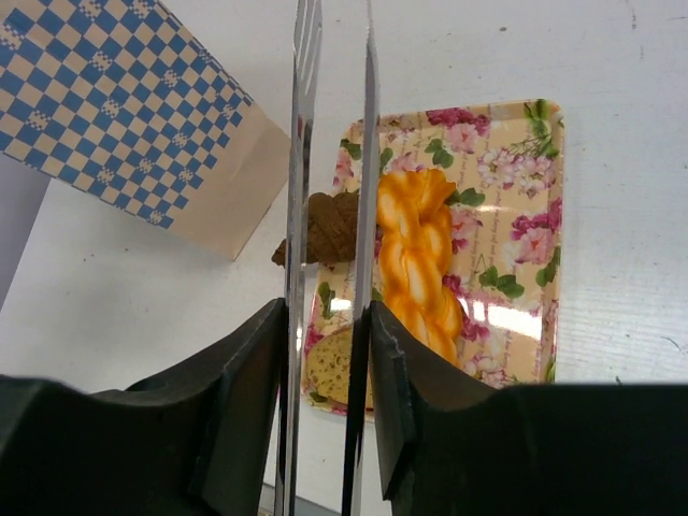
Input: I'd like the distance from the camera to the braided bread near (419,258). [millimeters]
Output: Estimated at 343 millimeters.
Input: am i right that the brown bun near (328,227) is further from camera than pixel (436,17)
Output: Nope
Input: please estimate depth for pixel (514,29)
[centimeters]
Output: About 41.9 centimeters from the camera.
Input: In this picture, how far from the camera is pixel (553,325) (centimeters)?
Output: About 31.8 centimeters.
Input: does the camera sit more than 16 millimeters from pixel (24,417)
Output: Yep
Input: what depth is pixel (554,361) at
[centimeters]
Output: I'd say 30.9 centimeters.
